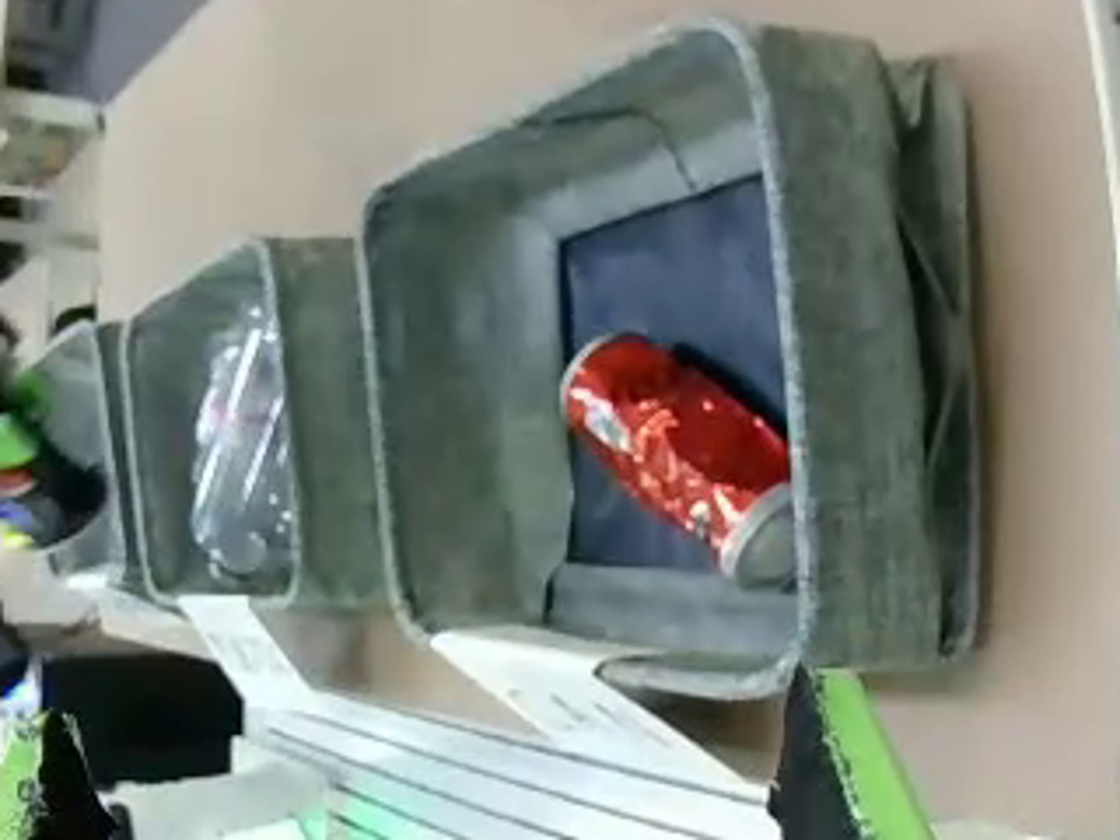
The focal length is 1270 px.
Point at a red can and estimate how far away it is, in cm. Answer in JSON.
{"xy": [670, 432], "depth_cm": 50.2}
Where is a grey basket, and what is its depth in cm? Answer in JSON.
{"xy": [852, 138], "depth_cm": 39.6}
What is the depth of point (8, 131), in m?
2.277
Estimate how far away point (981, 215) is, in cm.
41.6
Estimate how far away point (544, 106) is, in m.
0.490
